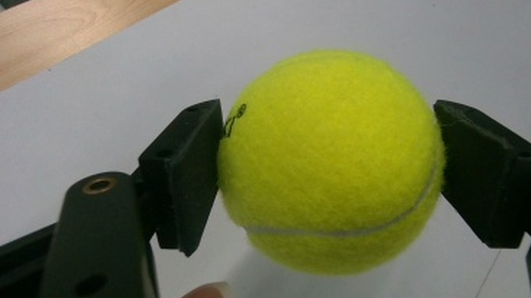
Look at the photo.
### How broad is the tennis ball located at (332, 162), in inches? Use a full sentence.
Side to side, the width of the tennis ball located at (332, 162) is about 2.8 inches.

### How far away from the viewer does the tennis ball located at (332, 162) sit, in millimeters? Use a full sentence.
The depth of the tennis ball located at (332, 162) is 81 millimeters.

